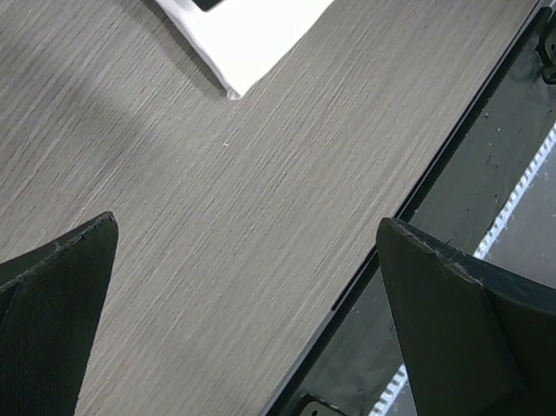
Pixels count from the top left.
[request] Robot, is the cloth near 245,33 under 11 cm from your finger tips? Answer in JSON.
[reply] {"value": false}
